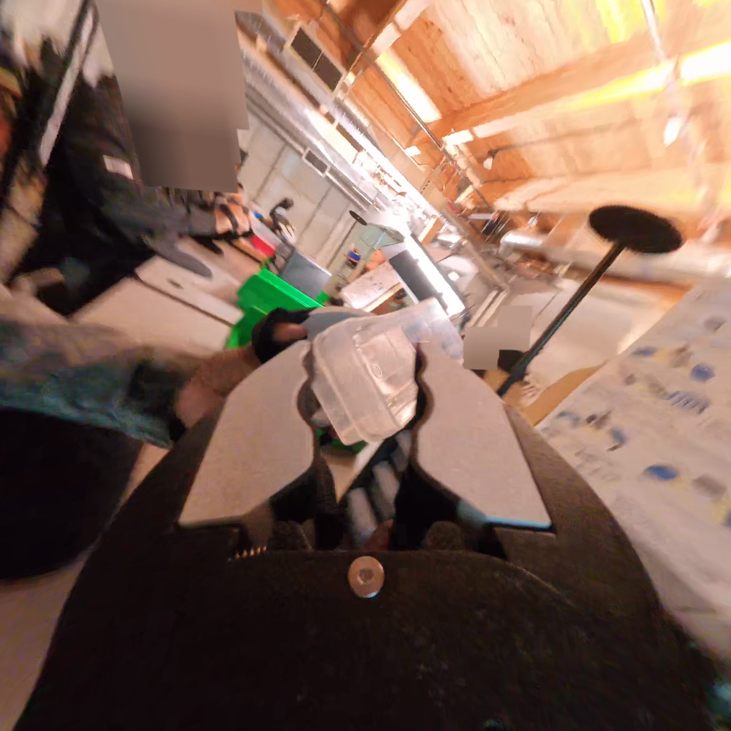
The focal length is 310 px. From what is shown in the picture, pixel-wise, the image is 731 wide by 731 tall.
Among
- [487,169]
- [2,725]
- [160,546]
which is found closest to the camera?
[160,546]

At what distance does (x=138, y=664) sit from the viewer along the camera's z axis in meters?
0.041

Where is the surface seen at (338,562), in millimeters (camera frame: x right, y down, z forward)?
(-5, 35, 54)

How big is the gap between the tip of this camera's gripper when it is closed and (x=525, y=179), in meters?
5.440

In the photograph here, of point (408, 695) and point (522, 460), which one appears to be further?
point (522, 460)

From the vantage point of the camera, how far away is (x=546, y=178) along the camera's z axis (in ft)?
13.225

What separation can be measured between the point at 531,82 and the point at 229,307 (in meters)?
3.817

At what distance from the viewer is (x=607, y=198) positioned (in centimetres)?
320.5

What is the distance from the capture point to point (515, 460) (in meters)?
0.075

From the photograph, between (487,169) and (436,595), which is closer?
(436,595)

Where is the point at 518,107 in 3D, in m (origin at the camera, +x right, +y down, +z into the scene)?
(1.452, -2.445, 2.907)

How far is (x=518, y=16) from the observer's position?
251.4 cm

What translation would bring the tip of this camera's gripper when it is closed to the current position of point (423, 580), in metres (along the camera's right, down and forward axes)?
(0.010, 0.043, -0.095)

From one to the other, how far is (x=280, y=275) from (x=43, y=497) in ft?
3.202

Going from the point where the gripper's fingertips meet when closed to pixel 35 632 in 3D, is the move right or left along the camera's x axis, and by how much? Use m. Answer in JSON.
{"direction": "left", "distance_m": 0.185}

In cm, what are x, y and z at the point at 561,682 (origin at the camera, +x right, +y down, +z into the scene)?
(2.5, 4.1, 4.0)

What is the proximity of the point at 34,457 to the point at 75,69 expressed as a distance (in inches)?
28.15

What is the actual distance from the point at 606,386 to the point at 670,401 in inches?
3.00

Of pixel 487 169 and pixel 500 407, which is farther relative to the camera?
pixel 487 169

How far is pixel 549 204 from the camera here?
12.457 ft

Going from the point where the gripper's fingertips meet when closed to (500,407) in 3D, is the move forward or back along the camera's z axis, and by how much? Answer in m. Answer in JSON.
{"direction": "back", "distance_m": 0.053}

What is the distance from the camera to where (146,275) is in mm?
650

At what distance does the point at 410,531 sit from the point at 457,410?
0.769 ft

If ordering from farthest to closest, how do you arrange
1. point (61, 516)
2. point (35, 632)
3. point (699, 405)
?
point (699, 405) > point (61, 516) > point (35, 632)

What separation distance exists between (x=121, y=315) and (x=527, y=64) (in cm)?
402.8

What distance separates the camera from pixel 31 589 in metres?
0.185

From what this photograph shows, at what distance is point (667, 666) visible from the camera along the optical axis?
4.4 centimetres
